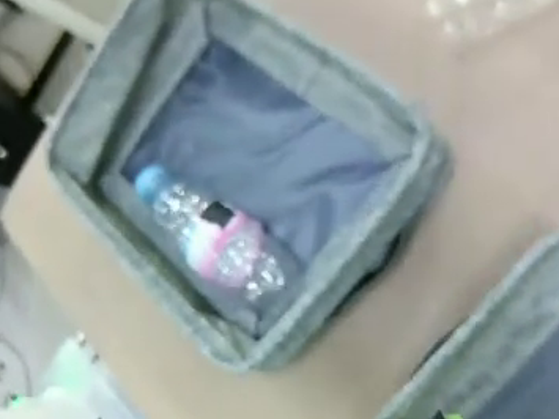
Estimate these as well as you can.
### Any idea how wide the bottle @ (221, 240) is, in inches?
Somewhere near 2.1 inches.

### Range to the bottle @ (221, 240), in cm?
The depth is 42.5 centimetres.

